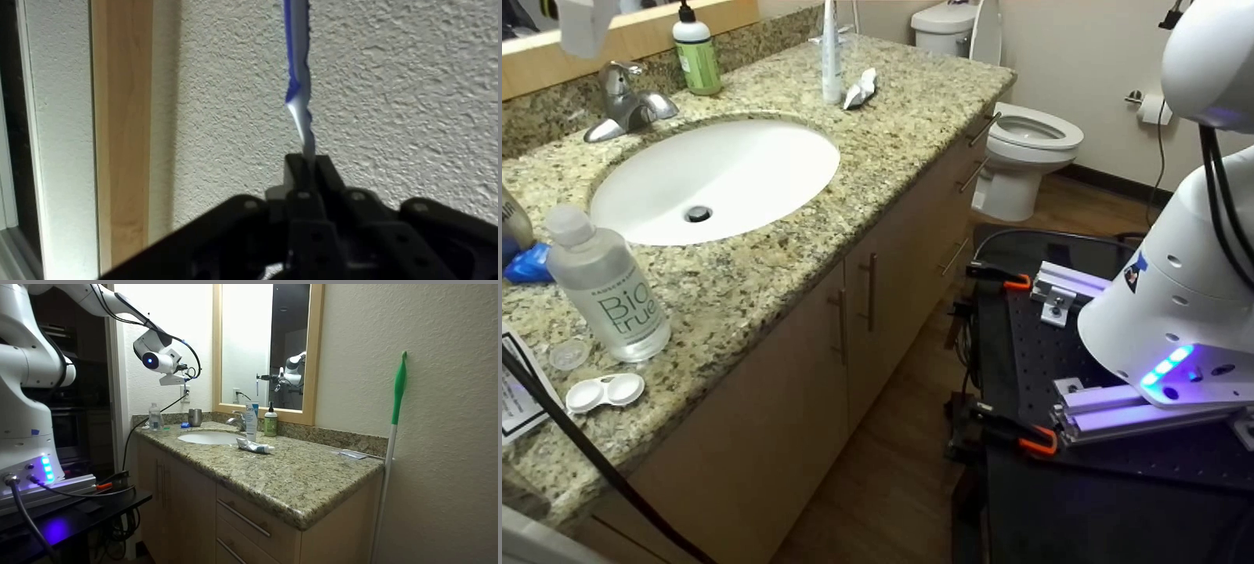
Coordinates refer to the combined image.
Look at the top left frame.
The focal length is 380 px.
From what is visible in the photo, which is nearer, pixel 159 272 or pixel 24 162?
pixel 159 272

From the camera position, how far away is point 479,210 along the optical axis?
0.818 feet

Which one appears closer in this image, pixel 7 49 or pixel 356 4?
pixel 356 4

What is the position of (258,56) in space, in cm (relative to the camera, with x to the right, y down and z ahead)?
(0.9, -8.0, 36.3)

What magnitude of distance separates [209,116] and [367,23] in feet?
0.68

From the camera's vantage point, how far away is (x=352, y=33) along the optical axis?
0.29 m

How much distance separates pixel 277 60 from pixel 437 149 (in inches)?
6.13

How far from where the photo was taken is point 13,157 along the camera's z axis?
5.841ft

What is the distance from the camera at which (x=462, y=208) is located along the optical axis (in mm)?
256

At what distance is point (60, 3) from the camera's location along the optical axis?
67.4 centimetres

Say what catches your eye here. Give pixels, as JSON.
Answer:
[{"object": "toothbrush", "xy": [297, 25]}]

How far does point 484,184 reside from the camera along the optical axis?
24.5cm

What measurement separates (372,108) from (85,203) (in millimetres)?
654

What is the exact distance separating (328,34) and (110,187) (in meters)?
0.30

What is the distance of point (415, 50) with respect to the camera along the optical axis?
0.26 meters

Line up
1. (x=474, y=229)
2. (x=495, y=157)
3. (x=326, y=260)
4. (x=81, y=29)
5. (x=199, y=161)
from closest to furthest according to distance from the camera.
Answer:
(x=326, y=260)
(x=474, y=229)
(x=495, y=157)
(x=199, y=161)
(x=81, y=29)

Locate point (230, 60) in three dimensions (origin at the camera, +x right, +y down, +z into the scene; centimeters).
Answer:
(-1.9, -8.1, 39.0)

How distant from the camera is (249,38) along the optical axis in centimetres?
36.7
